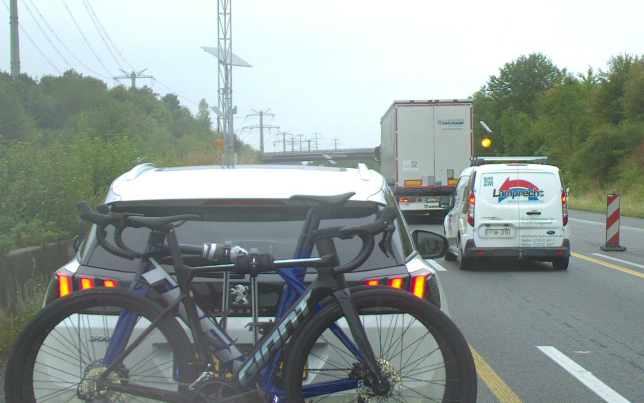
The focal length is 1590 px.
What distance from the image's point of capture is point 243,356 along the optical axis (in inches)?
233

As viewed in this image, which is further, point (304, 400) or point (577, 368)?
point (577, 368)

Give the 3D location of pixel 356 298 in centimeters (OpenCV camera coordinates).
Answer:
(13, 36, 600)

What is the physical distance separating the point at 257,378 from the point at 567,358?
27.9 feet

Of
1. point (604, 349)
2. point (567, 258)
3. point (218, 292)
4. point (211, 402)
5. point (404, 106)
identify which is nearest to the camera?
point (211, 402)

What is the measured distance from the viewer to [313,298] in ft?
18.9

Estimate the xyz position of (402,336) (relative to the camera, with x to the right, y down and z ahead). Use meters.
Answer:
(0.31, 0.52, 6.25)

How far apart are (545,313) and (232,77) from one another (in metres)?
47.4

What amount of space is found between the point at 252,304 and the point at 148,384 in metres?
0.51

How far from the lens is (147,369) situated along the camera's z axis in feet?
20.5

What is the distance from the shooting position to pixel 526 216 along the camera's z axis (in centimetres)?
2545

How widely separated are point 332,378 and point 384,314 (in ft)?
2.16

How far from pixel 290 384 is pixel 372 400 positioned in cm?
36

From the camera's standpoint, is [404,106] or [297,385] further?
[404,106]

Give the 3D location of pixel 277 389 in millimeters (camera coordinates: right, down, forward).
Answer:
(-162, 682, 5819)

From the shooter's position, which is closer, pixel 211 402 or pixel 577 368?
pixel 211 402

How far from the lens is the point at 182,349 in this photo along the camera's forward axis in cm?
619

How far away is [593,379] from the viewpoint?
12.1 meters

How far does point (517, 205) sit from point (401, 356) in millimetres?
19456

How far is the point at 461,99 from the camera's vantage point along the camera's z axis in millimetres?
51637

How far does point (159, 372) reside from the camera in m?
6.21

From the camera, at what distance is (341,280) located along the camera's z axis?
558cm

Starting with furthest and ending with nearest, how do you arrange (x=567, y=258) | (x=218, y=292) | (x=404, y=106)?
1. (x=404, y=106)
2. (x=567, y=258)
3. (x=218, y=292)
